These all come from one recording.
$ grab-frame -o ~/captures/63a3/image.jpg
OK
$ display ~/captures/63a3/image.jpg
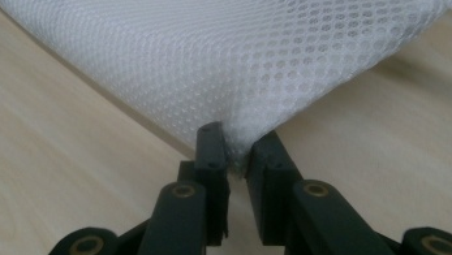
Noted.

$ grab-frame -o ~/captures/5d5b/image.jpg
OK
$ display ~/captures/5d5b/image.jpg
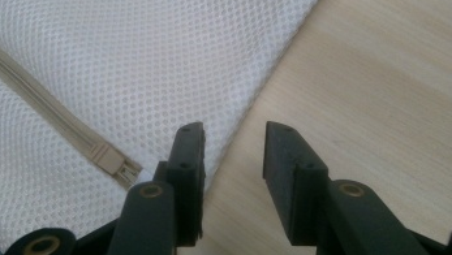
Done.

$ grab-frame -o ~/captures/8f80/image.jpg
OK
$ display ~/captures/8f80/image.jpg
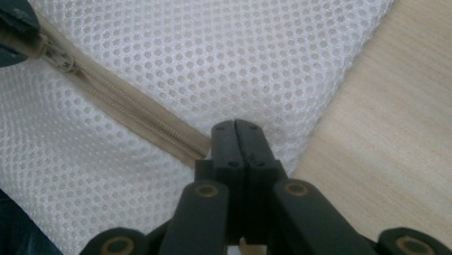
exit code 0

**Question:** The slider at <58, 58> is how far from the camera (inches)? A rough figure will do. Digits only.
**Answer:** 5

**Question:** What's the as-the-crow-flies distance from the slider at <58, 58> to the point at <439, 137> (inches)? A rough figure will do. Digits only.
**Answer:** 6

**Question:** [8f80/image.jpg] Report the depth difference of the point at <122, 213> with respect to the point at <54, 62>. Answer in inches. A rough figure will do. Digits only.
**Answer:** -1

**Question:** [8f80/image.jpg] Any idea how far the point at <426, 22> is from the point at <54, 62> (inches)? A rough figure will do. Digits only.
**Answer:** 6

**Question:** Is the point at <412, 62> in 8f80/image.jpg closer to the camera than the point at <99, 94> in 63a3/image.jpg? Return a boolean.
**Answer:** true

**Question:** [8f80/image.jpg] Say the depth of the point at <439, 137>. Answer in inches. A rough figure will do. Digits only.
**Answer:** 4

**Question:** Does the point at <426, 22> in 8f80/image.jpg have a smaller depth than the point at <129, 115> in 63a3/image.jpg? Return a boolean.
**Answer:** true

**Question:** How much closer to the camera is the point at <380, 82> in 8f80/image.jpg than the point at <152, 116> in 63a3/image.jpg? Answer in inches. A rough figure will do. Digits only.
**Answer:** 1

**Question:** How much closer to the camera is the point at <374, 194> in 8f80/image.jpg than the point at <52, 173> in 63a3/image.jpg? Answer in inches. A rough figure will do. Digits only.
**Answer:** 1

